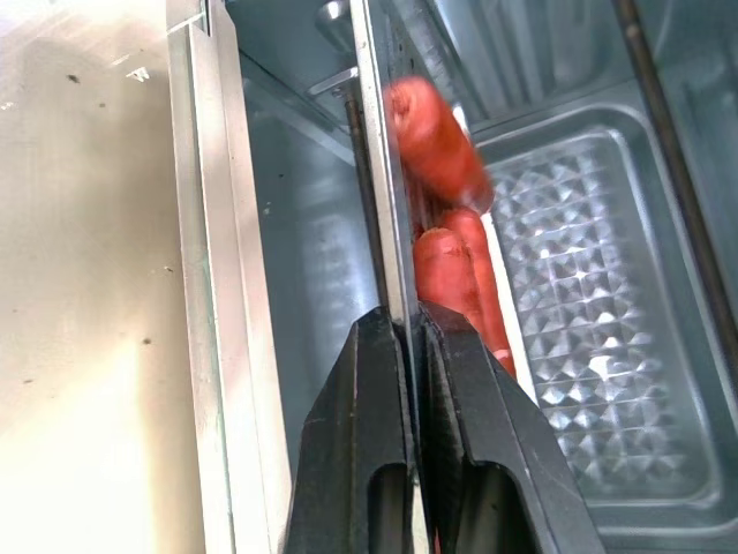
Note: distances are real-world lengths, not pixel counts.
[request] What is the distance between pixel (594, 403) and pixel (76, 157), measured point to point? Reply in plain English.
[reply] It's about 0.316 m.
[request] How far is pixel (76, 157) from where the picture was taken? Reply in plain English.
[reply] Its depth is about 0.172 m.
[request] Let me know the depth of pixel (594, 403). Reply in plain English.
[reply] It's about 0.295 m away.
[request] Find the distance between pixel (105, 312) and the camera. Reply in plain English.
[reply] 0.164 m, roughly.
[request] what is distance between pixel (615, 214) and pixel (482, 410)
Reply in plain English.
[reply] My estimate is 0.289 m.
